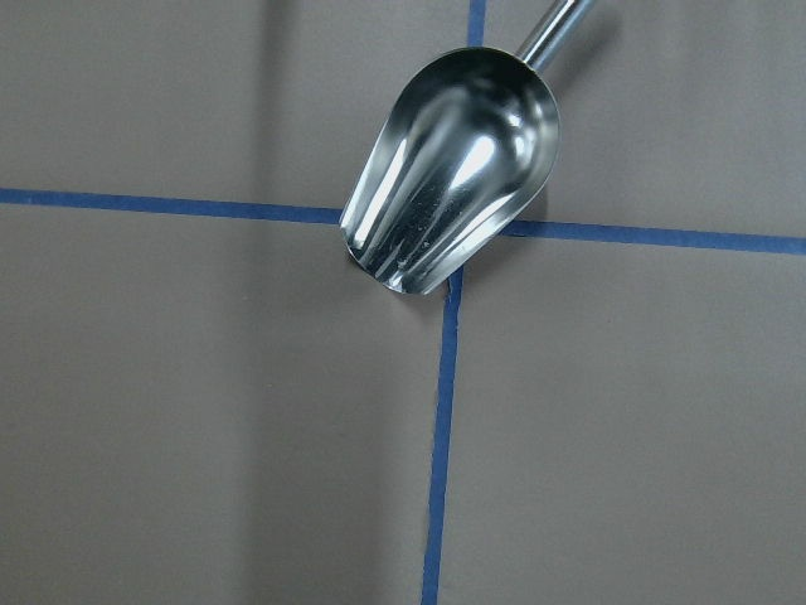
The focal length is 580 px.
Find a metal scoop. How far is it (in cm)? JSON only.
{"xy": [462, 154], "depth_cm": 33.9}
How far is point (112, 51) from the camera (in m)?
0.388
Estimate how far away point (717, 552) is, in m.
0.344
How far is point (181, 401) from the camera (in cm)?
37.8
